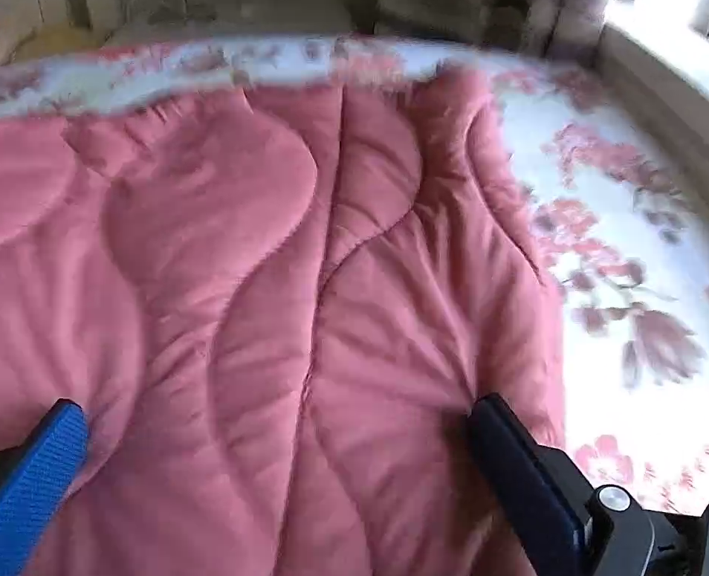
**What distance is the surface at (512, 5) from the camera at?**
approx. 48.5 centimeters

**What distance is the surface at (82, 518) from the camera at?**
approx. 8.8 centimeters

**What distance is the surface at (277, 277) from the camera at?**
approx. 13.2 centimeters

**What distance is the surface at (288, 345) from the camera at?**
approx. 12.2 centimeters

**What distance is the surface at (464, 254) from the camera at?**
approx. 14.5 centimeters

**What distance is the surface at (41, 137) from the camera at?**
approx. 15.8 centimeters

